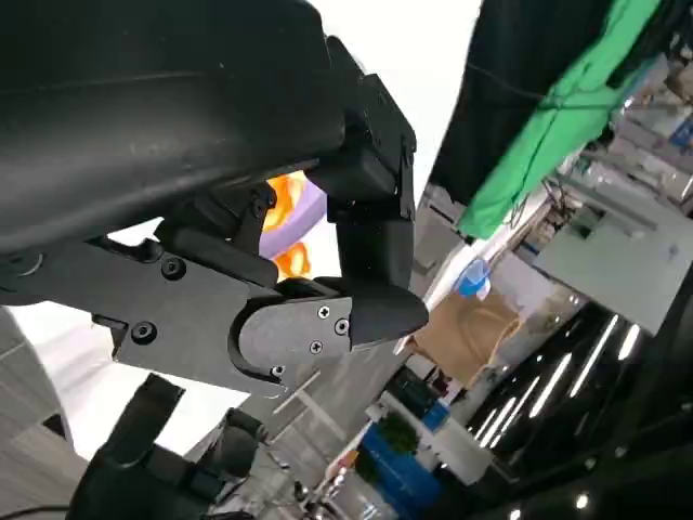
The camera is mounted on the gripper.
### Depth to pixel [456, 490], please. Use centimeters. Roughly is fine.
523 cm

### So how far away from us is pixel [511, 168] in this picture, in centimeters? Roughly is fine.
80 cm

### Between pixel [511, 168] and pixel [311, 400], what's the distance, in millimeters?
3299 mm

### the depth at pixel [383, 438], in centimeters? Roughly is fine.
564 cm

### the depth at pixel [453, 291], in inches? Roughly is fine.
55 in

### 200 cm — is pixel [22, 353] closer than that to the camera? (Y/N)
Y

